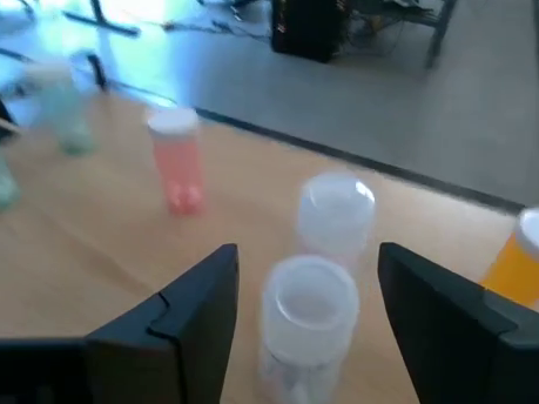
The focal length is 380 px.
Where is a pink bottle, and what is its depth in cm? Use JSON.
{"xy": [175, 157], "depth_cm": 20.0}
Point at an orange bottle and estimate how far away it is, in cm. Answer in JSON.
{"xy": [537, 257], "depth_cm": 14.3}
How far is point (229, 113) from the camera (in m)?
2.210
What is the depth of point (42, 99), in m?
0.234
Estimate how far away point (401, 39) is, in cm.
307.6
